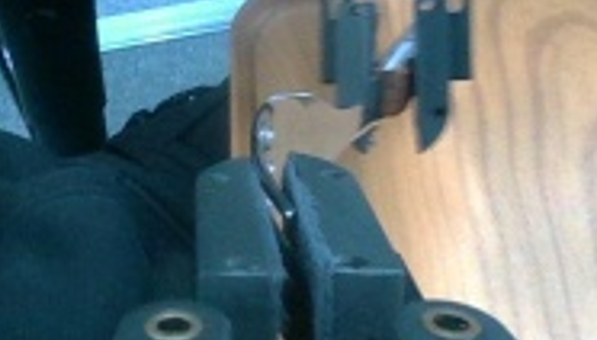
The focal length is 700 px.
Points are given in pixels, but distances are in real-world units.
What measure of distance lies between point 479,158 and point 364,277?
0.200 m

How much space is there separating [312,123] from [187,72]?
117.6 cm

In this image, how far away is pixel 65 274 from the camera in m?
0.257

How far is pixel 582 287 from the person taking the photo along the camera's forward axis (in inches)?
9.26

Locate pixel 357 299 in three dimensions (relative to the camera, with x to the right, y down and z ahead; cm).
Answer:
(0.7, 1.5, 8.1)

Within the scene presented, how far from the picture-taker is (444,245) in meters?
0.251

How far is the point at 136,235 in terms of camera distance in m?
0.282

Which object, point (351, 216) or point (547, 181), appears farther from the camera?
point (547, 181)

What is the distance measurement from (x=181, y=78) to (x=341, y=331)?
137.9 centimetres

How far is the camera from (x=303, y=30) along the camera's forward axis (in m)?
0.330

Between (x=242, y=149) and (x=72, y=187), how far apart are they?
2.91 inches

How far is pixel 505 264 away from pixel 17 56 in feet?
1.220

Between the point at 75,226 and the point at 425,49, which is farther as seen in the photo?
the point at 75,226

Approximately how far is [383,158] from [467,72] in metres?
0.091

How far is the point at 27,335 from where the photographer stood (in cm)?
24.0

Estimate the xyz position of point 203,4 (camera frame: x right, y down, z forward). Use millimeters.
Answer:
(-212, -365, 1533)

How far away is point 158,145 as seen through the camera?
38.7 cm

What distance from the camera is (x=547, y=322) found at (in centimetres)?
22.9

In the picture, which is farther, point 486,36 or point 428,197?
point 486,36

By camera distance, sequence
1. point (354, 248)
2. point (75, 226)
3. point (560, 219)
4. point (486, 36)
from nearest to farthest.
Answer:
point (354, 248)
point (560, 219)
point (75, 226)
point (486, 36)

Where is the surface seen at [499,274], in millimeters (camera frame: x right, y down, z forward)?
(66, 35, 242)

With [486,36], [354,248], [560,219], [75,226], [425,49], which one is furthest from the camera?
[486,36]

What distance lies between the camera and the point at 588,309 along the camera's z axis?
230 mm
